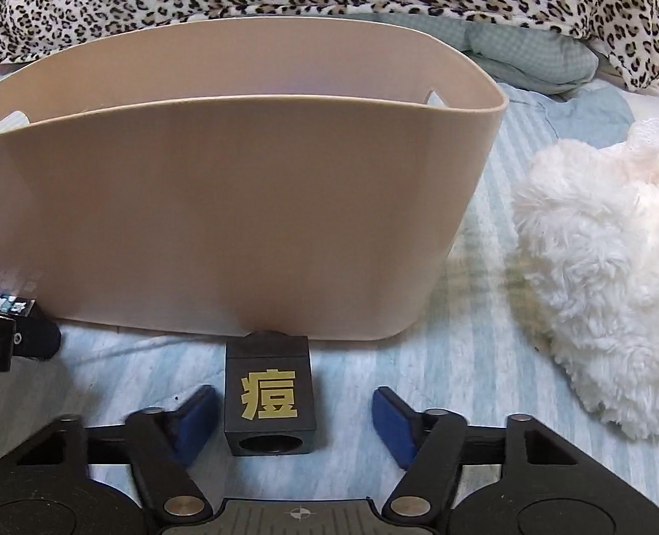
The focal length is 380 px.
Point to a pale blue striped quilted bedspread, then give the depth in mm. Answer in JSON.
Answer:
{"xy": [481, 382], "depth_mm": 166}

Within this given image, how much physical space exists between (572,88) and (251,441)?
29.09 inches

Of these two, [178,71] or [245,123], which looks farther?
[178,71]

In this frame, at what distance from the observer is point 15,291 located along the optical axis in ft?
0.483

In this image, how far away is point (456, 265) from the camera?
0.217 metres

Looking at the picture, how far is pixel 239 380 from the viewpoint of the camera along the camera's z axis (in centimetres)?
13.2

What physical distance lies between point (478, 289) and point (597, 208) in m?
0.088

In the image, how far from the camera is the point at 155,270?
0.132 metres

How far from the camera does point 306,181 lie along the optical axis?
4.17 inches

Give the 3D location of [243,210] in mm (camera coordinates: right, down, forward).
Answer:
(-25, -17, 112)

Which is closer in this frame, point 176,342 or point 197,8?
point 176,342

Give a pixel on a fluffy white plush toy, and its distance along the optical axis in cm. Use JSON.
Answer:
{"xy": [619, 295], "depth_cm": 12.9}

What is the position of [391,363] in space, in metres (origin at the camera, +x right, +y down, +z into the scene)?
(0.029, 0.044, 0.172)

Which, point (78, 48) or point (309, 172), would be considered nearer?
point (309, 172)

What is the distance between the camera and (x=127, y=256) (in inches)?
4.98

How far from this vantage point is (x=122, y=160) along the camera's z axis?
0.314ft

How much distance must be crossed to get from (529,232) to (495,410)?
81 millimetres

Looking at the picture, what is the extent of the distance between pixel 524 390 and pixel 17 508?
19.6 centimetres

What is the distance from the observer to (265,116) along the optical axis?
3.53 inches
